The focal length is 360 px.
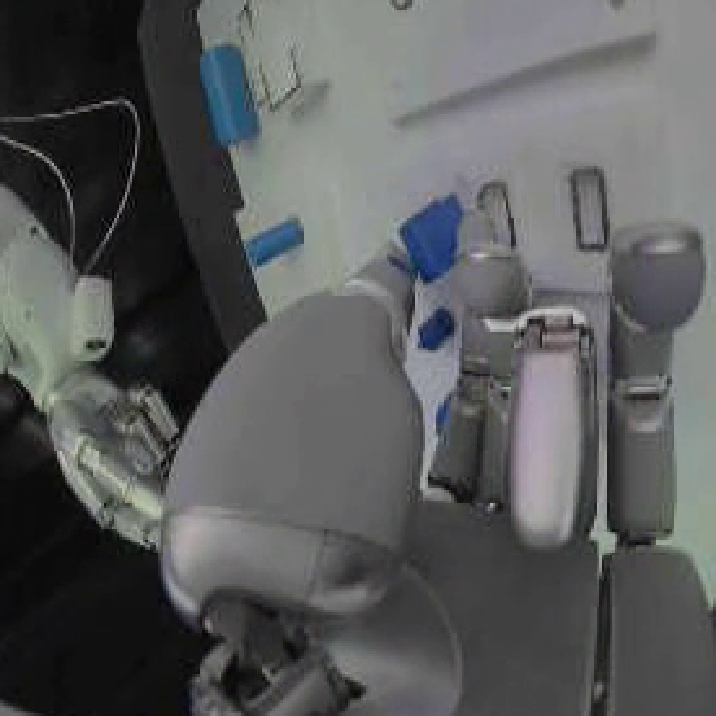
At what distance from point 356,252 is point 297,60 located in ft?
0.308

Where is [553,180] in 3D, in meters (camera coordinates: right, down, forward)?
(0.066, -0.048, 0.099)

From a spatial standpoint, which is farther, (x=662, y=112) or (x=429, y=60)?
(x=429, y=60)

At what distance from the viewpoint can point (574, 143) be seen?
8.9cm

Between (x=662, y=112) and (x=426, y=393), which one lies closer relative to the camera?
(x=662, y=112)

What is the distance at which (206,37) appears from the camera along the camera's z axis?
0.819ft

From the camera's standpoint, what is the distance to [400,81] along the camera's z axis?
5.04 inches

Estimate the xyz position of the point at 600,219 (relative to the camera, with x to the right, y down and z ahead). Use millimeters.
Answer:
(79, -35, 92)

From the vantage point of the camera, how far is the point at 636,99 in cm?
7.2

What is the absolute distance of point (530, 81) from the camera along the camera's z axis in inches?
3.74

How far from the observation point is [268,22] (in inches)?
6.32

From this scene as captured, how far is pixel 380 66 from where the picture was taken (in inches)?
5.26

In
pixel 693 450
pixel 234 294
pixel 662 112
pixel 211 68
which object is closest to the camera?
pixel 662 112

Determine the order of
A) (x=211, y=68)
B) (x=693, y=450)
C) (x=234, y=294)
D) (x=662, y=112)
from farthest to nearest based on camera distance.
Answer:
(x=234, y=294) > (x=211, y=68) > (x=693, y=450) > (x=662, y=112)

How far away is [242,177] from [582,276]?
27.9 centimetres

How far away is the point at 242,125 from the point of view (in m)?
0.228

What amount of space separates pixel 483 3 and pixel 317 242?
0.519 feet

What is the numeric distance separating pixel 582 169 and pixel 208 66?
25.1cm

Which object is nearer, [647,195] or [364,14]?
[647,195]

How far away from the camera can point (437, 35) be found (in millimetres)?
106

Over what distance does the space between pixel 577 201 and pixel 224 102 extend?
235 millimetres

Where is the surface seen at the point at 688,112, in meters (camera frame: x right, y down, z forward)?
(0.096, -0.055, 0.061)

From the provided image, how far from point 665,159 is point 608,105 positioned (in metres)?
0.023
